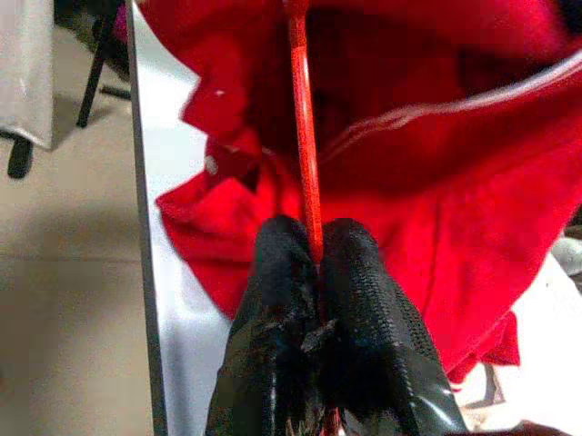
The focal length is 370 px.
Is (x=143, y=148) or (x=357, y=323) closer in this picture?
(x=357, y=323)

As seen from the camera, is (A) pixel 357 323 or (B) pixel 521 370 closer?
(A) pixel 357 323

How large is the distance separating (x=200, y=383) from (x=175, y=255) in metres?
0.071

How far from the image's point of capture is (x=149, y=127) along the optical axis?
26.3 centimetres

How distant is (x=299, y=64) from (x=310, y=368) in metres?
0.062

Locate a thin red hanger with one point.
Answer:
(305,136)

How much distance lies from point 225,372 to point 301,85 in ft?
0.195

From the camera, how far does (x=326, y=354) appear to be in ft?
0.204

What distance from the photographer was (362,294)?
0.205ft

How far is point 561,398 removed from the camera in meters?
0.267

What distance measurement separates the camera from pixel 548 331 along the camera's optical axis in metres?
0.324

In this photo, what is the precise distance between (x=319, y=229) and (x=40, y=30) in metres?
0.992

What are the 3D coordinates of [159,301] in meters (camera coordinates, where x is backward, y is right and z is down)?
(-0.191, -0.071, 0.046)

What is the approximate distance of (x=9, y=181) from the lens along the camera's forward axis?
33.48 inches

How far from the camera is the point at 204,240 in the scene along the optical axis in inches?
8.35

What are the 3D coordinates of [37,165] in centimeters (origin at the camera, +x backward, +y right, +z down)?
(-90.3, -64.1, -11.7)

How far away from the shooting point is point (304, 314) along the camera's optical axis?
62mm
